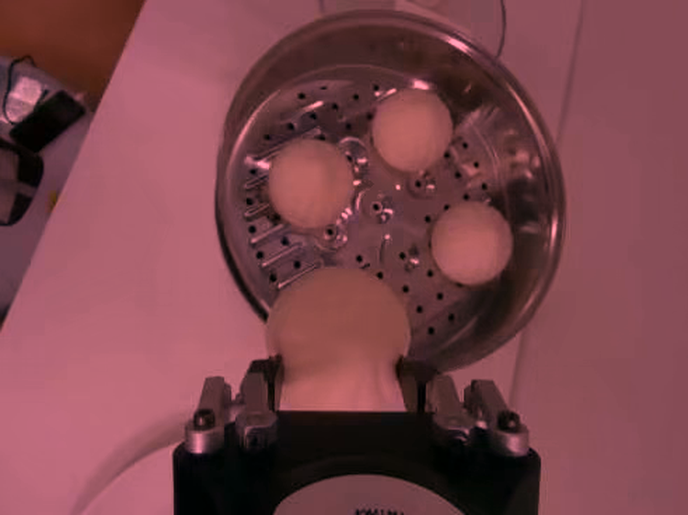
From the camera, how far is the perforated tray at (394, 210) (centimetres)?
44.0

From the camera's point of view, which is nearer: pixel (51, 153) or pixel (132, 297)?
pixel (132, 297)

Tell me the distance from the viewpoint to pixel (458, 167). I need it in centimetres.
46.5

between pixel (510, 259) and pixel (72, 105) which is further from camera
pixel (72, 105)

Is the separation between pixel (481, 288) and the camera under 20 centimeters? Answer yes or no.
No.

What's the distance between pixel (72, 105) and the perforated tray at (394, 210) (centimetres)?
89.2

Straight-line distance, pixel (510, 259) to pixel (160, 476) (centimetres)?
40.9

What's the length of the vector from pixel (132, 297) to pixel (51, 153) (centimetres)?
66.7

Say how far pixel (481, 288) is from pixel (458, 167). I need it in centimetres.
12.3

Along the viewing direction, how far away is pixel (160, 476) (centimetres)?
46.1

